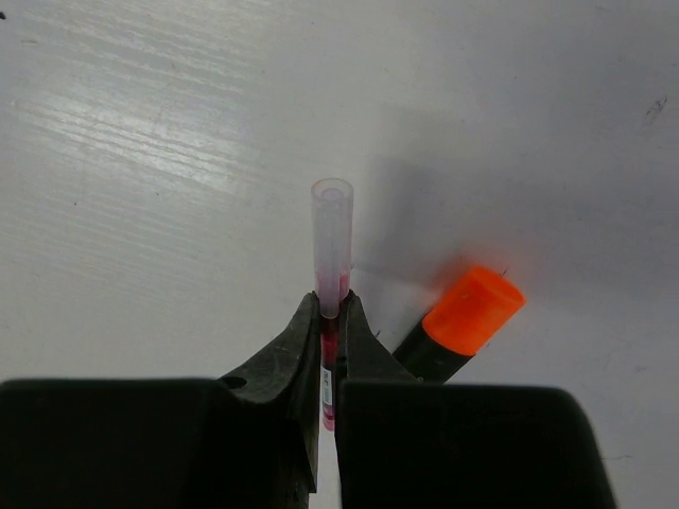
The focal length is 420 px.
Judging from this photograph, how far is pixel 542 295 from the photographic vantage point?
172mm

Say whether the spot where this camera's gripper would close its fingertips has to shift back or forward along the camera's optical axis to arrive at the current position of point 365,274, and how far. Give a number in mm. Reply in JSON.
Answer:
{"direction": "forward", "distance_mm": 22}

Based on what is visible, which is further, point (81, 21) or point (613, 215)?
point (613, 215)

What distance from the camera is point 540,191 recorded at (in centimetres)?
15.0

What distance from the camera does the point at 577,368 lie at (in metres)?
0.190

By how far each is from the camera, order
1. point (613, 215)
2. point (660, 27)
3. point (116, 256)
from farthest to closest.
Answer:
point (116, 256), point (613, 215), point (660, 27)

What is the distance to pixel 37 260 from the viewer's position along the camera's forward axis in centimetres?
17.7

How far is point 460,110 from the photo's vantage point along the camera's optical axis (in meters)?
0.138

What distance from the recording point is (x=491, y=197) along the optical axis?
0.152m

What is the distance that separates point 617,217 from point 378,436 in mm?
158

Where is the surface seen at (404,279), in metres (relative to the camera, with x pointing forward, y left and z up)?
(0.171, -0.023, -0.011)

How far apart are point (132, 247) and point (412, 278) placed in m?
0.116

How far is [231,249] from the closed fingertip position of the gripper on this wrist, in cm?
5.0

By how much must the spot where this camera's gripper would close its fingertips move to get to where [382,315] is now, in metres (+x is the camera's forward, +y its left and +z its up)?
(0.032, -0.020, -0.009)

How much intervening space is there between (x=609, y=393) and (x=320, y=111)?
7.30 inches

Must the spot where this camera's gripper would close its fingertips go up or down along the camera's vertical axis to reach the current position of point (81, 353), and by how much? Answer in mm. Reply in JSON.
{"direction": "down", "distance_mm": 31}

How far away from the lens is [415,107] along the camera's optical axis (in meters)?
0.138

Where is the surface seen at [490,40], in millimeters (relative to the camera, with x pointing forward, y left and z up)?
(127, -44, 65)

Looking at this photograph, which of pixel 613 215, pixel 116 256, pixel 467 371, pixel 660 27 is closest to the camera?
pixel 660 27

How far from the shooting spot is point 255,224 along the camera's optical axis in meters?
0.163

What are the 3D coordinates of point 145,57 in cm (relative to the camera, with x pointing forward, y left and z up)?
(13.5, 6.6, 6.4)

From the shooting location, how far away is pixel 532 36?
0.413 feet

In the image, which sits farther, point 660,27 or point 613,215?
point 613,215

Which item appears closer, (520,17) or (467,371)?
(520,17)

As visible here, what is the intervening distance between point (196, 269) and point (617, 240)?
16.8 cm

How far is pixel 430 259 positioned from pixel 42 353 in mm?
194

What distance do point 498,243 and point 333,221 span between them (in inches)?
2.52
